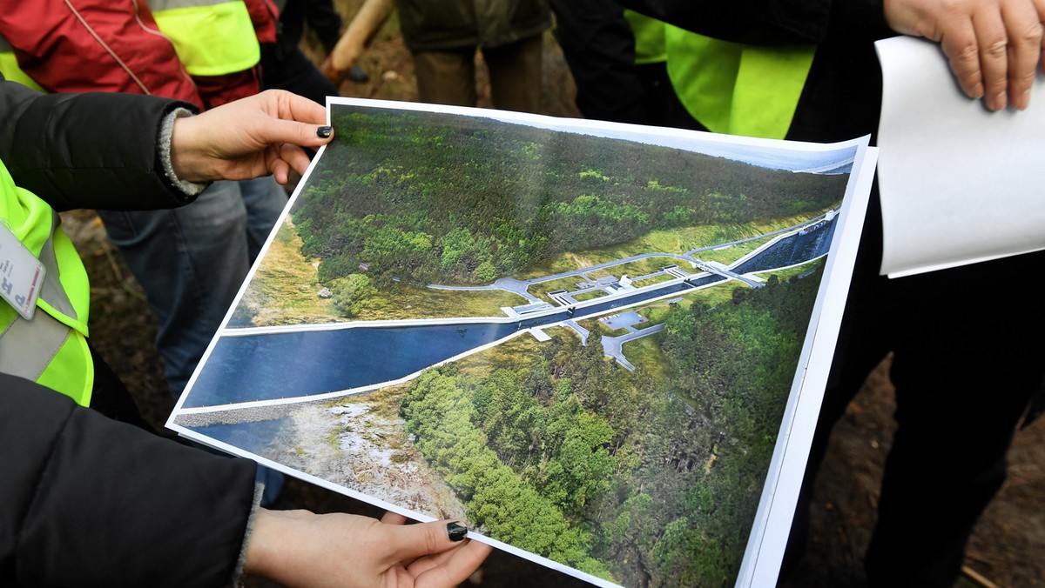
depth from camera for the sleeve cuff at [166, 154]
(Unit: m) approximately 0.94 meters
